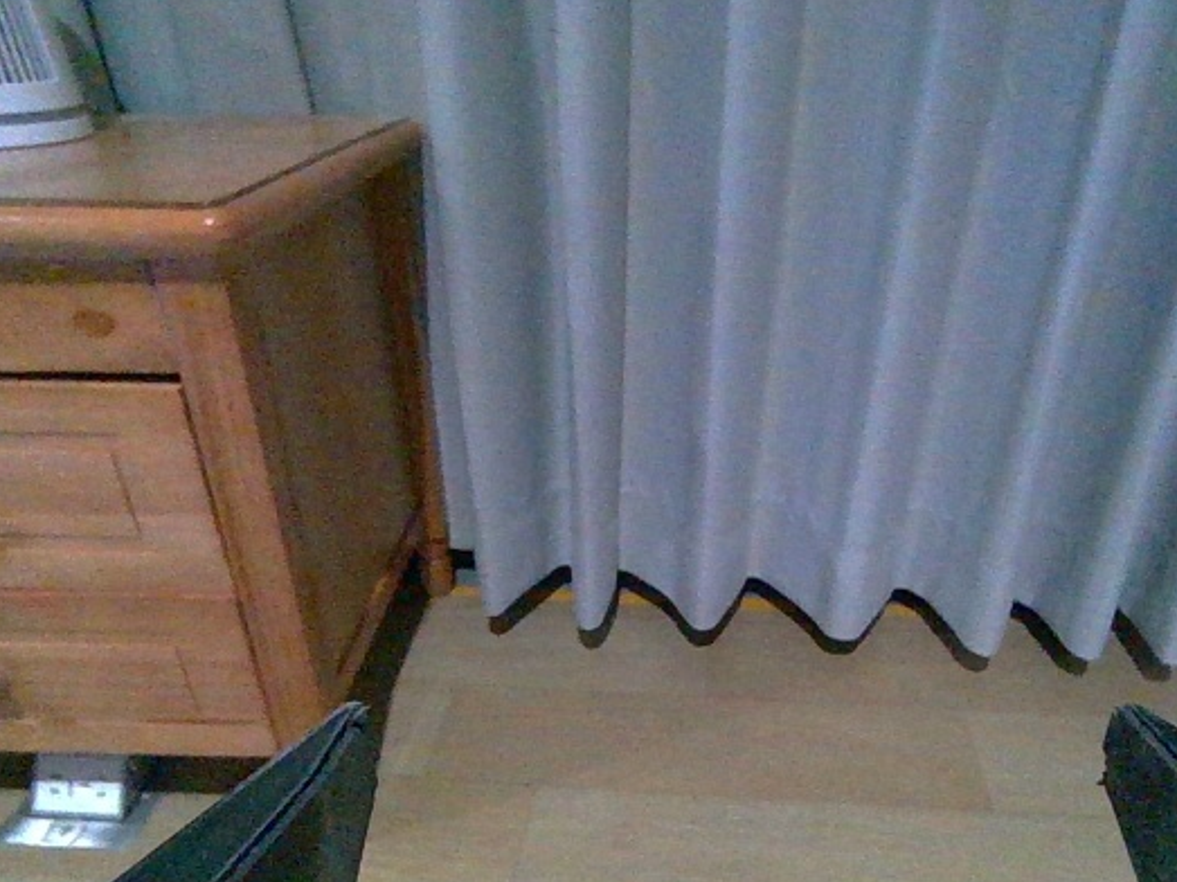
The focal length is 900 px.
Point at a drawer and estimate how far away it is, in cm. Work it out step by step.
Pixel: (34, 318)
Edges: (59, 266), (59, 370)
Span in the image = 370 − 266 = 104 px
True span ≈ 5.8 cm
Depth = focal length × true span ÷ span in the image = 900 × 5.8 ÷ 104 = 50.2 cm
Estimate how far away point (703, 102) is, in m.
0.70
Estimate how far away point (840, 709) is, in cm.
88.2
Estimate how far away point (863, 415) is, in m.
0.82
